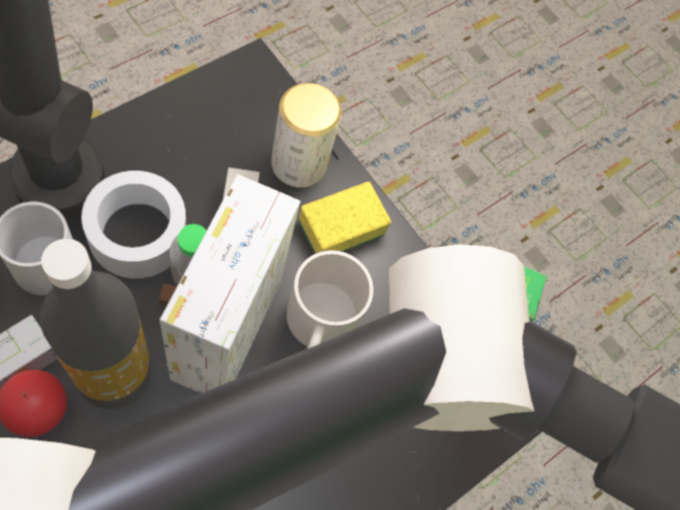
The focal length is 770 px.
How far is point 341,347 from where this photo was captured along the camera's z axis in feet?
1.59

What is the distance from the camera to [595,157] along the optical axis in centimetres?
207.9

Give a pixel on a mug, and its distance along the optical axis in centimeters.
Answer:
(29,242), 82.7 centimeters

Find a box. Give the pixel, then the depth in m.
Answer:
(228, 286), 0.637 m

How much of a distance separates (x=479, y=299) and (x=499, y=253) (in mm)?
40

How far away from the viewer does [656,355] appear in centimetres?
187.2

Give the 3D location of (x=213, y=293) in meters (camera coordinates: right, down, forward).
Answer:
(-0.105, 0.032, 0.633)

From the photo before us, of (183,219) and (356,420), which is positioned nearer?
(356,420)

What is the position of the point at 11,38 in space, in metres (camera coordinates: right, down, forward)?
(-0.264, -0.174, 0.614)

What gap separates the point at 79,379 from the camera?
677 millimetres

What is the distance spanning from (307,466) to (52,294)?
260 millimetres

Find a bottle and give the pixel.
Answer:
[93, 328]

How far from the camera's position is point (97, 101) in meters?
1.91

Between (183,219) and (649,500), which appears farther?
(183,219)

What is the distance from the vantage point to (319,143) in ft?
2.69

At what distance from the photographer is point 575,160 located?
2.06m

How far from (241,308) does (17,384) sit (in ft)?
0.82

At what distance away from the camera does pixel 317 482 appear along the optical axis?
0.78 metres

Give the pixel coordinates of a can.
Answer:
(305, 134)

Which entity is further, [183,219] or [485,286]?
[183,219]

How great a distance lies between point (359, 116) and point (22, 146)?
136.0cm
